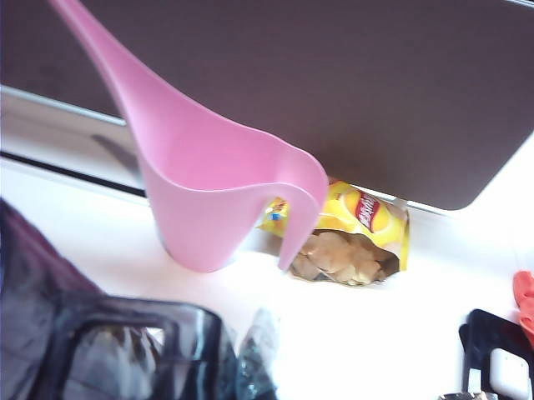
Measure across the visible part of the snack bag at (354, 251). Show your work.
True size ≈ 14.1 cm
Opposite edges: (340, 283), (378, 199)
Apparent size = √((378 - 340)² + (283 - 199)²) = 92 px
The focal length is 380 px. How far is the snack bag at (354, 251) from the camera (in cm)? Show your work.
Depth = focal length · true size / apparent size = 380 · 14.1 / 92 = 58.2 cm
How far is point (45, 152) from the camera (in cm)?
60.1
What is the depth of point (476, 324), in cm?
52.0
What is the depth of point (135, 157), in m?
0.63
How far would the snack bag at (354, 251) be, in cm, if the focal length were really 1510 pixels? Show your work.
Depth = focal length · true size / apparent size = 1510 · 14.1 / 92 = 231.4 cm
